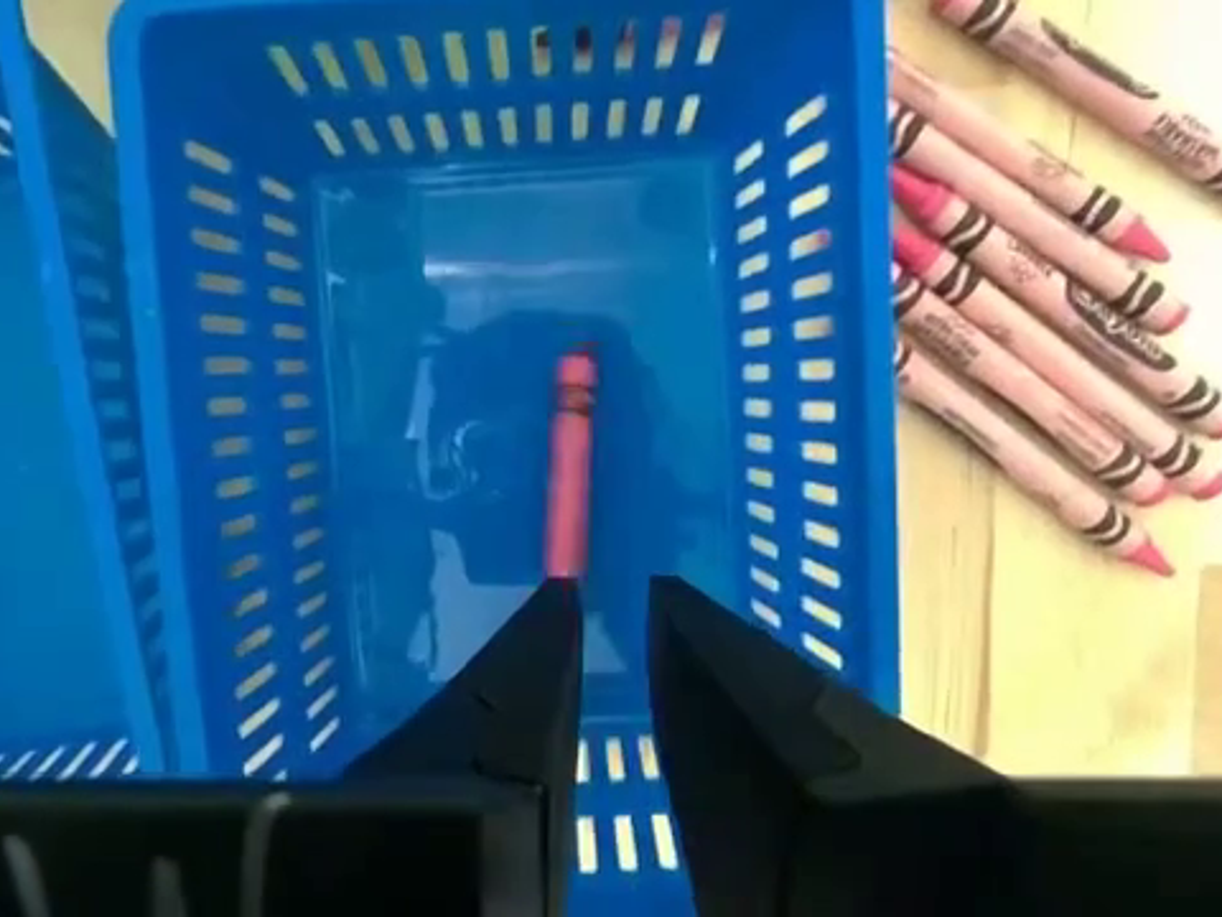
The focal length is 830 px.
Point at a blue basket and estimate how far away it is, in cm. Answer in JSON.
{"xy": [454, 189], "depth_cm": 17.3}
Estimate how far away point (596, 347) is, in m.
0.176
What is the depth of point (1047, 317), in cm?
17.3
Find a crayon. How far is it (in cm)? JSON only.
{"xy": [1126, 103], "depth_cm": 17.1}
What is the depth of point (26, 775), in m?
0.172
